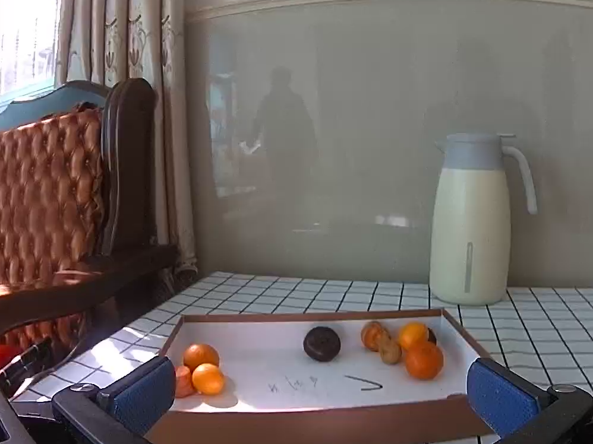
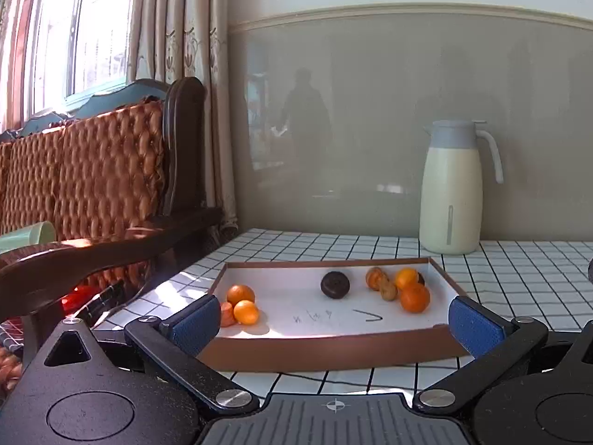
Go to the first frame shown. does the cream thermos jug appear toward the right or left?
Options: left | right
right
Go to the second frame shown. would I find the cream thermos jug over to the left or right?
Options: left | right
right
